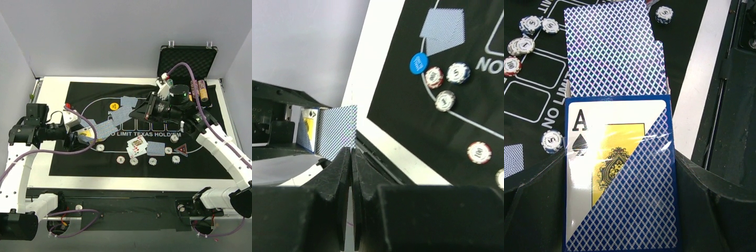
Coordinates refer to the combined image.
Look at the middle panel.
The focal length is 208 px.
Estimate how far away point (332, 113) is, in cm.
25.0
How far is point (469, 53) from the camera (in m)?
0.396
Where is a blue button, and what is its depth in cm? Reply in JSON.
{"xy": [418, 63], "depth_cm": 49.0}
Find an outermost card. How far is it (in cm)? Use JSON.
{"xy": [337, 131], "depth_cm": 23.6}
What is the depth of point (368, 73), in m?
0.657
